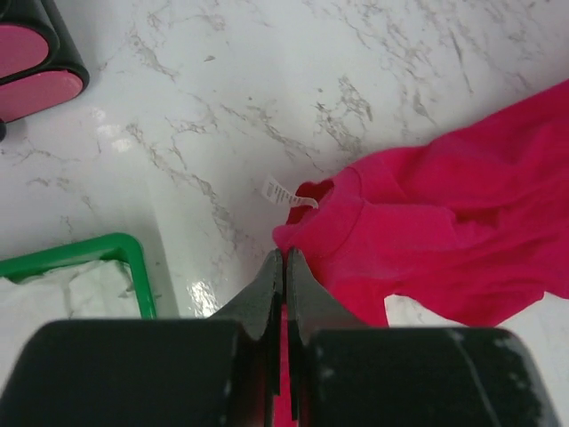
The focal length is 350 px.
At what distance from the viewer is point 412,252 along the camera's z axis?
1.125 ft

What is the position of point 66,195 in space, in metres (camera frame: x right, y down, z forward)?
(-0.221, -0.020, 0.341)

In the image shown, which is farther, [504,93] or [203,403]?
[504,93]

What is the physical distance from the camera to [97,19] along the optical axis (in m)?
0.364

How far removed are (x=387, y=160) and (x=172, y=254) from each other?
0.243 meters

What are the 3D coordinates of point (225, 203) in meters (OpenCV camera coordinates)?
(-0.067, -0.012, 0.363)

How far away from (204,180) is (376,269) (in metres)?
0.195

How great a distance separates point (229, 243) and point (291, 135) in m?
0.134

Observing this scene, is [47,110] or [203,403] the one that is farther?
[47,110]

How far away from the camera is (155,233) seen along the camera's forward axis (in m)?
0.349

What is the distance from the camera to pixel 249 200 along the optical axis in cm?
36.7

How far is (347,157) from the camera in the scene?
38.8cm

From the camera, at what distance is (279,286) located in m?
0.105

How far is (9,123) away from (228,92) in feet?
0.712

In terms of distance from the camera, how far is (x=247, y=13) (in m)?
0.389

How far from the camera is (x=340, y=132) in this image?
39.0 cm
